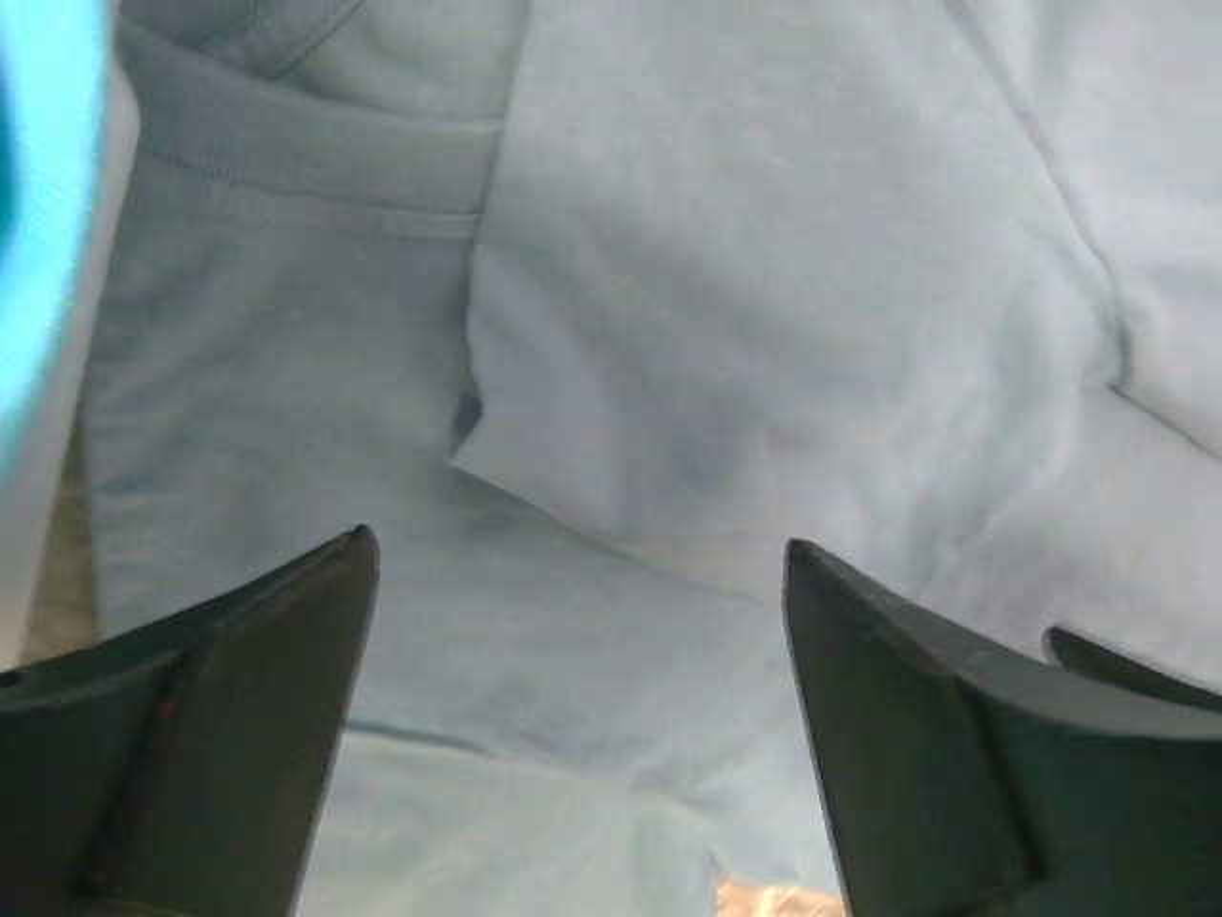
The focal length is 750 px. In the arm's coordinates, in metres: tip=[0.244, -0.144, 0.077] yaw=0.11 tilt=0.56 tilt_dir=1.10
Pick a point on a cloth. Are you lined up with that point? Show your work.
Cloth: pixel (573, 432)
Where the gripper would land: (512, 434)
Error right in the image ≈ 0.018 m
Error up in the image ≈ -0.001 m
Image right, in the arm's axes = (cos(yaw), sin(yaw)) = (cos(0.11), sin(0.11)) = (0.994, 0.110)
Image up, in the arm's axes = (-sin(yaw), cos(yaw)) = (-0.110, 0.994)
Move = error right × image right + error up × image up = 0.018 × (0.994, 0.110) + (-0.001) × (-0.110, 0.994) = (0.018, 0.001) m
Goal = tip + move = (0.244, -0.144) + (0.018, 0.001) = (0.262, -0.143) m
Length of the move = √(0.018² + 0.001²) = 0.018 m
Lined up (within 0.02 m)? 0.018 < 0.02, so yes
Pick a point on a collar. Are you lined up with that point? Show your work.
Collar: pixel (285, 161)
Where the gripper would land: (512, 434)
Error right in the image ≈ -0.048 m
Error up in the image ≈ 0.071 m
Image right, in the arm's axes = (cos(yaw), sin(yaw)) = (cos(0.11), sin(0.11)) = (0.994, 0.110)
Image up, in the arm's axes = (-sin(yaw), cos(yaw)) = (-0.110, 0.994)
Move = error right × image right + error up × image up = -0.048 × (0.994, 0.110) + 0.071 × (-0.110, 0.994) = (-0.056, 0.065) m
Goal = tip + move = (0.244, -0.144) + (-0.056, 0.065) = (0.188, -0.079) m
Length of the move = √((-0.056)² + 0.065²) = 0.086 m
Lined up (within 0.02 m)? 0.086 ≥ 0.02, so no
